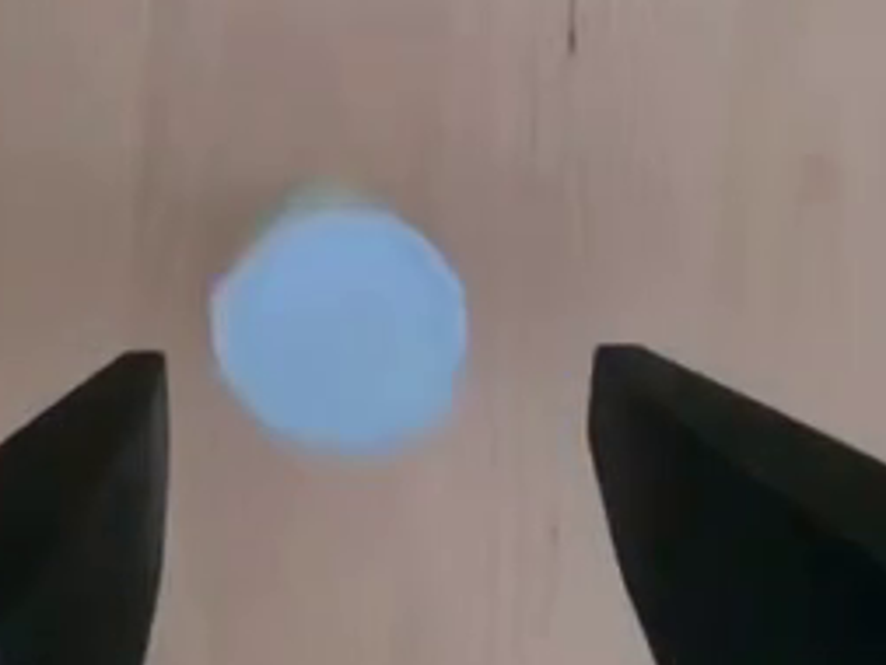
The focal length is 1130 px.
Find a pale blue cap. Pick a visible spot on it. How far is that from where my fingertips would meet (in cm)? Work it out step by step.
Where the fingertips would meet: at (398, 404), depth ~ 10.9 cm
Pale blue cap: at (341, 323), depth ~ 12.3 cm
Forward = object depth - fingertip depth = 12.3 - 10.9 = 1.4 cm
Right of the fingertips ~ -0.5 cm
Down from the fingertips ~ -0.6 cm
Distance = sqrt(forward**2 + right**2 + down**2) = sqrt(1.4**2 + (-0.5)**2 + (-0.6)**2) = 1.6 cm
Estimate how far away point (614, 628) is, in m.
0.190
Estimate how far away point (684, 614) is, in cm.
8.8
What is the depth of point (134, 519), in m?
0.087
